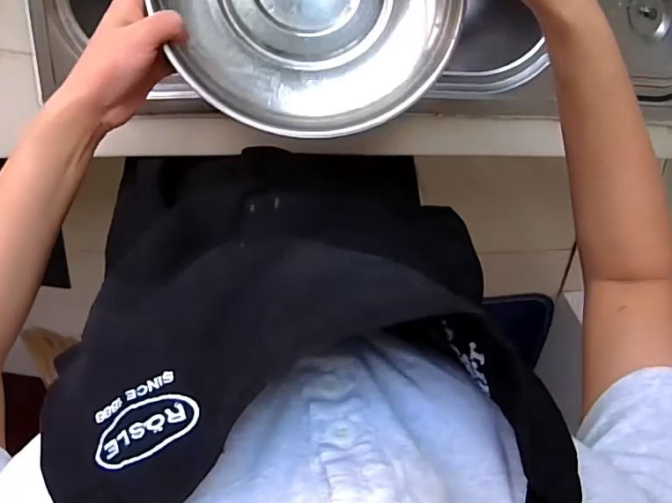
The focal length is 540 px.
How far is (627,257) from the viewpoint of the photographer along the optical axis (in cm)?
32.3

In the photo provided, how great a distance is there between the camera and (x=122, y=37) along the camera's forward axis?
310 mm

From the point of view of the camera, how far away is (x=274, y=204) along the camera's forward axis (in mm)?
392

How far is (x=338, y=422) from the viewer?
0.203 metres

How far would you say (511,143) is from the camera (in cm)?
56.6

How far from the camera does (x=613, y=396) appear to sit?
28.0cm

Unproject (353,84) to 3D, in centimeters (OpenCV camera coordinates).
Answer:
(1.6, -12.2, 39.1)

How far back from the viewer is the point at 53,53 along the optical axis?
1.487ft

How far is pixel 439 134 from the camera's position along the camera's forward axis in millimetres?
547

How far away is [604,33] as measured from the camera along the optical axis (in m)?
0.263
